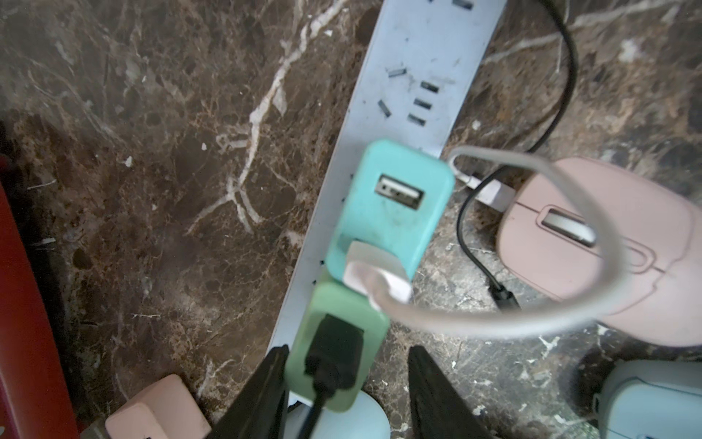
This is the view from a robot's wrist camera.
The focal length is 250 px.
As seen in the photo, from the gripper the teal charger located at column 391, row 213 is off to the right.
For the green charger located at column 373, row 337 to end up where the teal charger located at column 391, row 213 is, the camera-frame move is 0.4 cm to the right, 3.4 cm up and 0.7 cm back.
